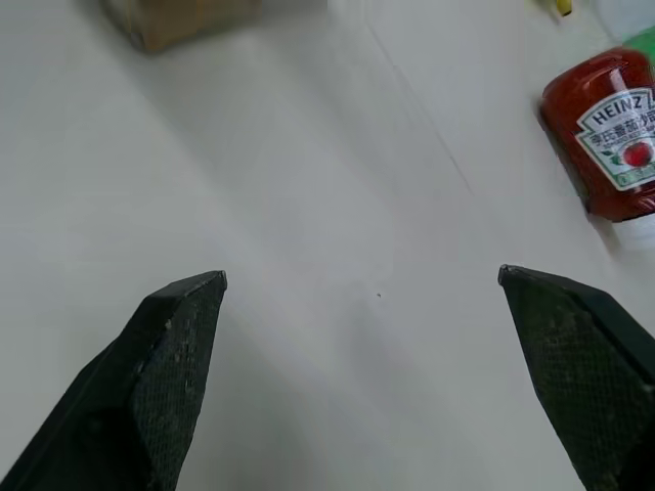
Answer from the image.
**What is the distance between the spot at 404,172 and the spot at 565,107, measured point to point? (in m)**
About 0.189 m, straight-line.

**Give me the depth of the spot at 291,47. (in m)**
Maybe 0.222 m.

**I'd like the distance from the camera to the spot at 595,157. (in m)**
Somewhere near 0.325 m.

**Depth-wise, which is further back, the spot at 357,130 or the spot at 590,234?**
Probably the spot at 590,234.

**Which object, the spot at 404,172 or the spot at 565,107, has more distance to the camera?**
The spot at 565,107, by depth.

